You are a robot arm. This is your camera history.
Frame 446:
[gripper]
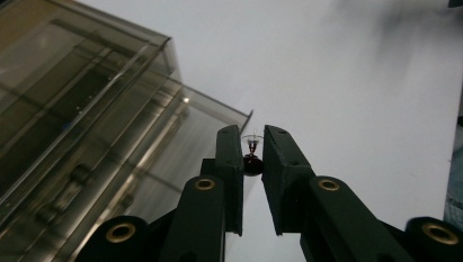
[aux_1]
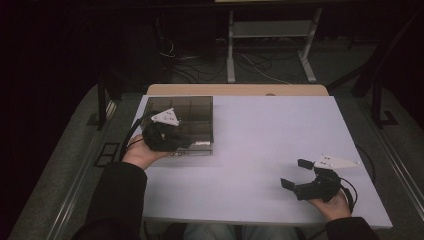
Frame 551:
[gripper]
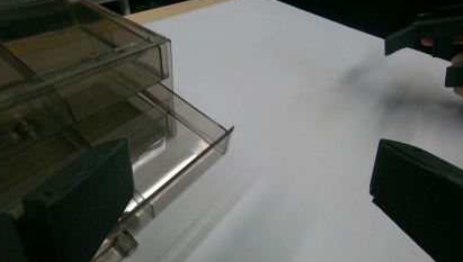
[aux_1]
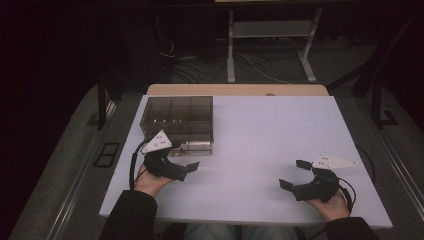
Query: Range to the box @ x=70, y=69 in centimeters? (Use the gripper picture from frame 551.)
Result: 14.0
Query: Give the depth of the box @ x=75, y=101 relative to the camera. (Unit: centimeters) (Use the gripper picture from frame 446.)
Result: 18.6
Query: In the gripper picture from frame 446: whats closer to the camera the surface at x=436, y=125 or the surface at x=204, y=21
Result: surface at x=436, y=125
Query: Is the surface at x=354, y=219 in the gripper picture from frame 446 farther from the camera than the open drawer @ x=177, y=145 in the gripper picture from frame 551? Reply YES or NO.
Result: NO
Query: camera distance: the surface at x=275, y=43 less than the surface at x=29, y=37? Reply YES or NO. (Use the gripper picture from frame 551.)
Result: NO
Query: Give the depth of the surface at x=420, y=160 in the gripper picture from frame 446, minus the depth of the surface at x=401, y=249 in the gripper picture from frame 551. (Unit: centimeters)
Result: 4.9
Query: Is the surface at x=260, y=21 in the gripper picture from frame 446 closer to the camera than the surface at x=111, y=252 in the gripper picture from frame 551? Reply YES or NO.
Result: NO
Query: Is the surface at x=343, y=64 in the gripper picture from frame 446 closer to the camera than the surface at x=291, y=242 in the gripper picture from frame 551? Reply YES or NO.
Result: NO
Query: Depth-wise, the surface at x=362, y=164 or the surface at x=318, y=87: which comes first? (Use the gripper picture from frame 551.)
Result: surface at x=362, y=164
